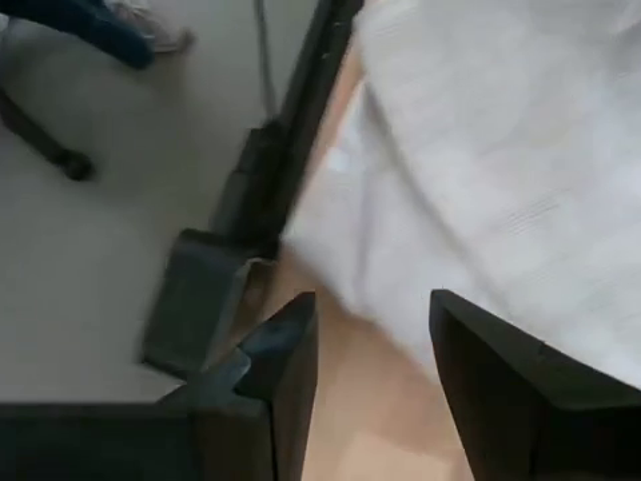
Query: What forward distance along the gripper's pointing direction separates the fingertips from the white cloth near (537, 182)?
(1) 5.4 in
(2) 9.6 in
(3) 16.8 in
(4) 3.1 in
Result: (4) 3.1 in
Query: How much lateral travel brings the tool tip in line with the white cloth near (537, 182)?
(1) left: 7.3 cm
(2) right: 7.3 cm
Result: (2) right: 7.3 cm
